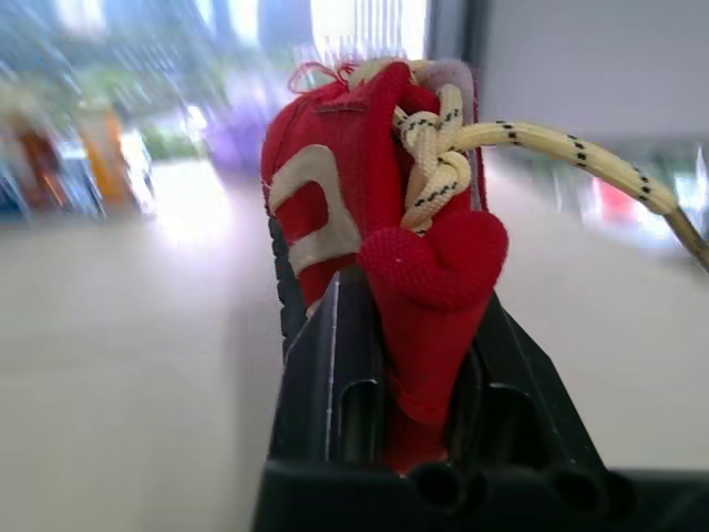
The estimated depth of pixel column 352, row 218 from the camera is 3.7 in.
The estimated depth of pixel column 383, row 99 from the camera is 3.6 in.
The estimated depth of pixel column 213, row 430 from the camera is 7.1 in.
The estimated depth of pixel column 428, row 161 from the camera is 3.0 in.
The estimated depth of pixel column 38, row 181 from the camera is 16.5 in.
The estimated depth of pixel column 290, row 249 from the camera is 4.8 in.
